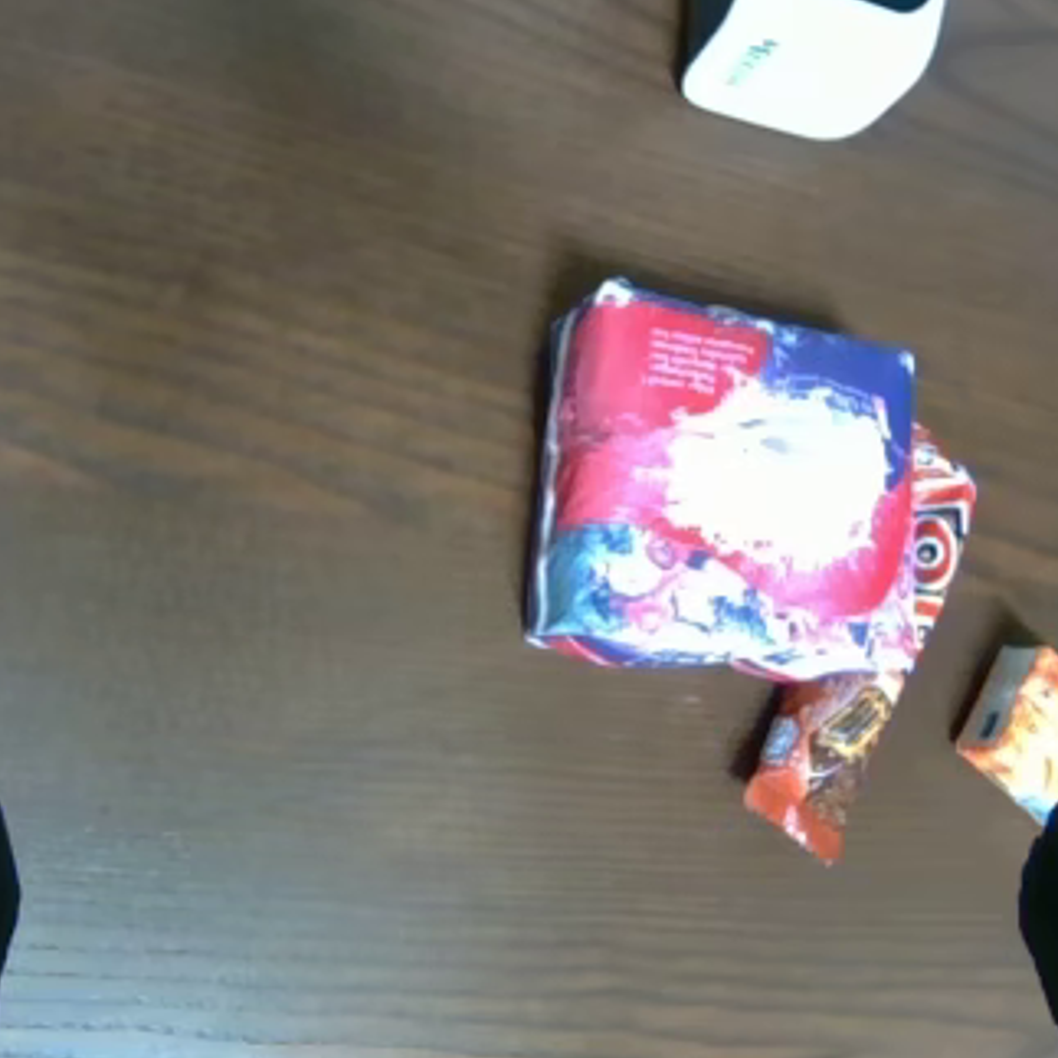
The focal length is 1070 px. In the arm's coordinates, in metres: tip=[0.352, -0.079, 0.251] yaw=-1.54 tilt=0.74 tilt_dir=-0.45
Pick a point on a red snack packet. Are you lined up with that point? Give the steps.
Red snack packet: at (836, 709)
Where the gripper would land if lowered vertically: (184, 730)
Gap right in the image ≈ 0.225 m
Gap up in the image ≈ 0.007 m
Image right, in the arm's axes = (cos(yaw), sin(yaw)) = (cos(-1.54), sin(-1.54)) = (0.031, -1.000)
Image up, in the arm's axes = (-sin(yaw), cos(yaw)) = (1.000, 0.031)
Move = gap right · image right + gap up · image up = 0.225 · (0.031, -1.000) + 0.007 · (1.000, 0.031) = (0.014, -0.225) m
New position = tip + move = (0.352, -0.079) + (0.014, -0.225) = (0.366, -0.304) m
Length of the move = √(0.014² + (-0.225)²) = 0.225 m
Lined up (within 0.02 m)? 0.225 ≥ 0.02, so no
